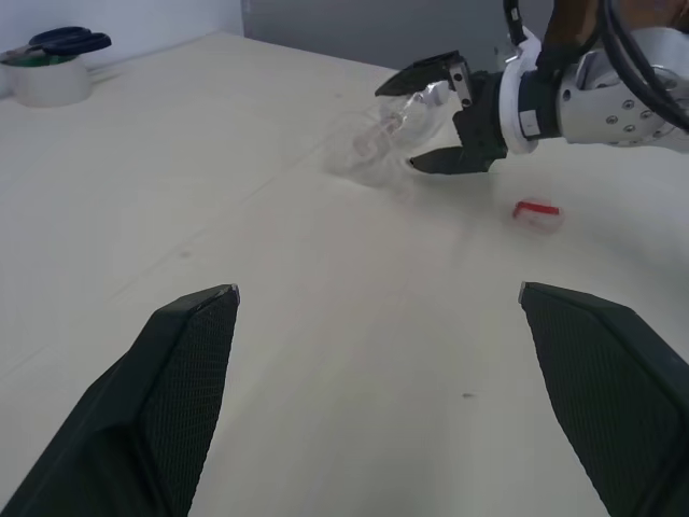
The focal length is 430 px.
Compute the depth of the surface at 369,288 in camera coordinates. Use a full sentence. The surface at 369,288 appears at a camera distance of 283 millimetres.
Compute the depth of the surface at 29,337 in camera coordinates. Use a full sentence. The surface at 29,337 appears at a camera distance of 236 millimetres.
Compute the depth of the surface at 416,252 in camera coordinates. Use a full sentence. The surface at 416,252 appears at a camera distance of 314 millimetres.
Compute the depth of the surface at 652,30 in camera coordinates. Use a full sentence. The surface at 652,30 appears at a camera distance of 246 millimetres.
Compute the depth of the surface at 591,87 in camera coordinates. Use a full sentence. The surface at 591,87 appears at a camera distance of 267 millimetres.
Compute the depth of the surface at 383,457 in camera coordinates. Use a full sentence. The surface at 383,457 appears at a camera distance of 196 millimetres.
